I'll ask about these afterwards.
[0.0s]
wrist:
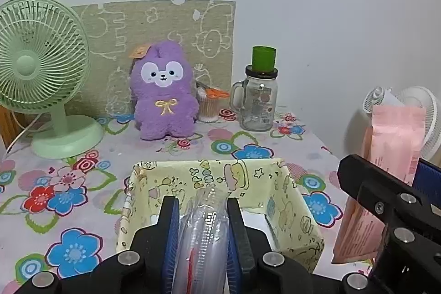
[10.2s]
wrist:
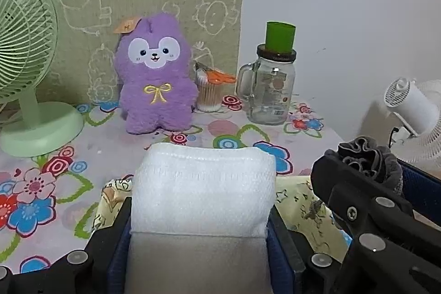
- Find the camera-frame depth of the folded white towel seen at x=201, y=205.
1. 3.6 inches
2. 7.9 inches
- 1
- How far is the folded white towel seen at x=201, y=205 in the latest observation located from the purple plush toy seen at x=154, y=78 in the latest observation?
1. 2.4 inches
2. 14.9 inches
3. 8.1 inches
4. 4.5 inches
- 2
